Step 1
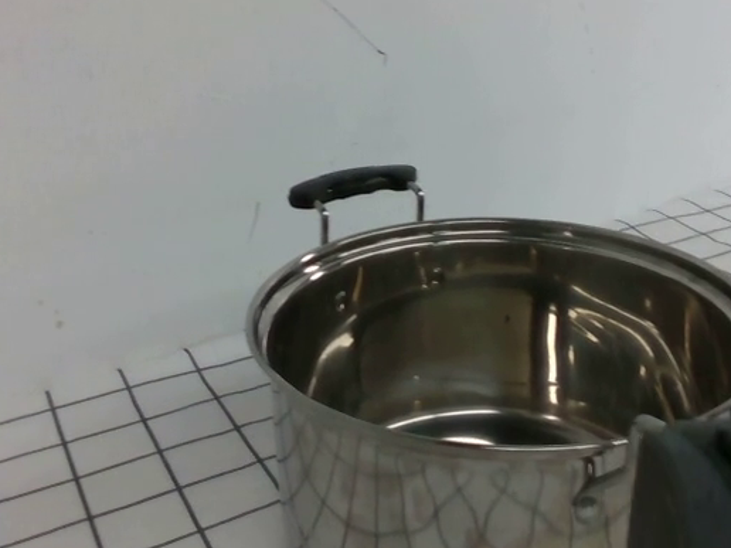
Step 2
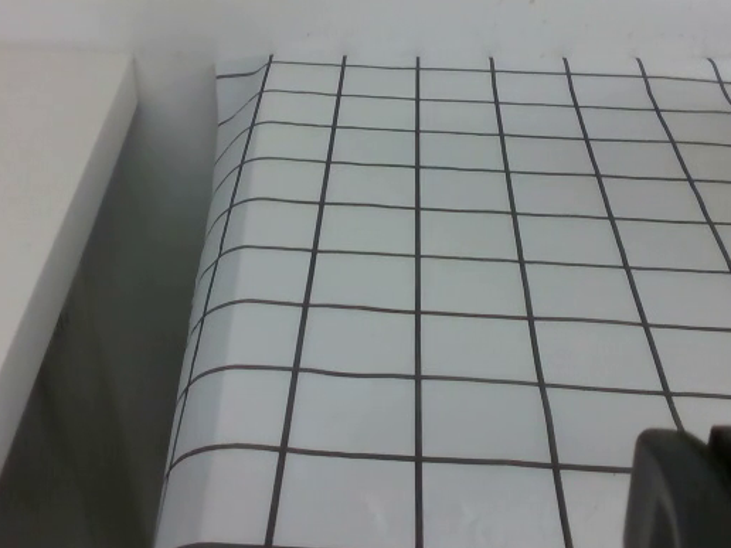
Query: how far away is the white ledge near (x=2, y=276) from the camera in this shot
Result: Approx. 37.6 cm.
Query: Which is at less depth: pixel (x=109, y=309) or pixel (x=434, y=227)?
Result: Pixel (x=434, y=227).
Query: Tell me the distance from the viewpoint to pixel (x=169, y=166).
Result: Approx. 60.7 cm.
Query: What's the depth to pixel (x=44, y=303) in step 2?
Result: Approx. 37.7 cm.
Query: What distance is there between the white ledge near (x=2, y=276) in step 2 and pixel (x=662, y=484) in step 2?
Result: Approx. 34.0 cm.
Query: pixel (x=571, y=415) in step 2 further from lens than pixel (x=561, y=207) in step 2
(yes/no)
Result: No.
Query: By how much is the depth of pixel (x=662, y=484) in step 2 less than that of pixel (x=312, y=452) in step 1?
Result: 25.7 cm.
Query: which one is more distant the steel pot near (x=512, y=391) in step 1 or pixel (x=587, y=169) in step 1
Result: Pixel (x=587, y=169) in step 1.
